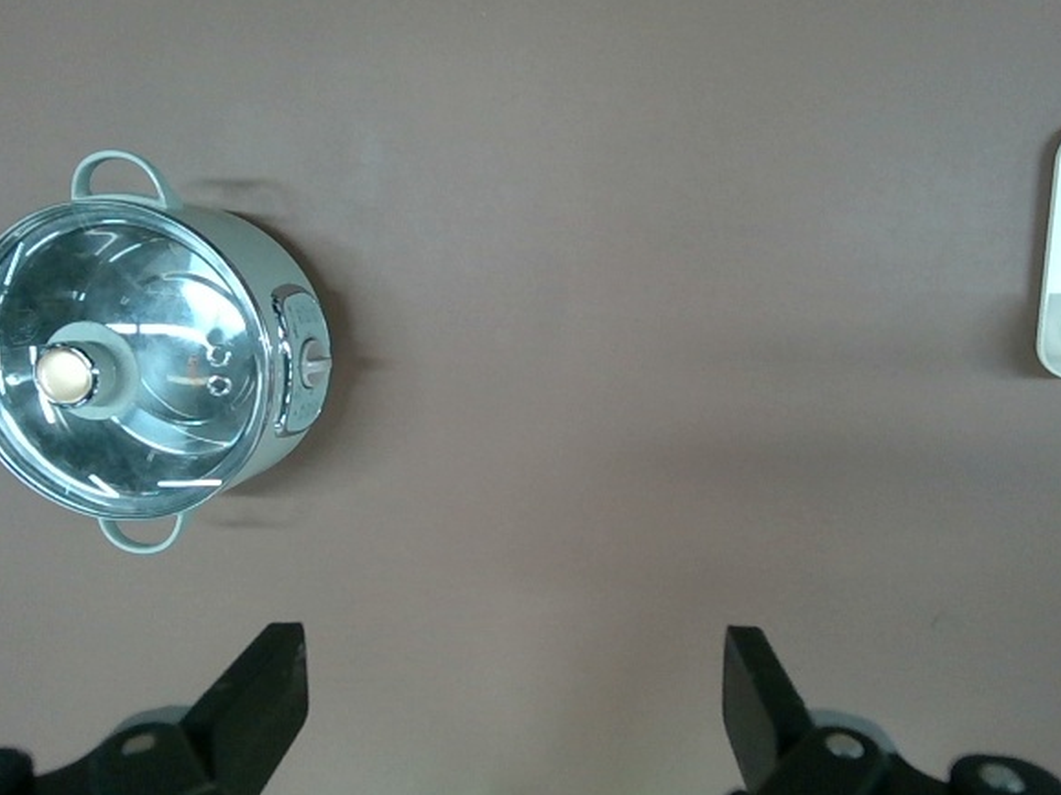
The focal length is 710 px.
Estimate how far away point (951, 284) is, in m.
0.63
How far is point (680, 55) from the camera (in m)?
0.60
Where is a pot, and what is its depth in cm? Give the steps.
Location: (147, 337)
Edges: (9, 469), (265, 232)
Size in the image = √((265 − 9)² + (469 − 232)²) = 349 px
Physical size ≈ 26.8 cm
Distance = focal length × physical size ÷ size in the image = 710 × 26.8 ÷ 349 = 54.5 cm
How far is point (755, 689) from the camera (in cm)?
12.4
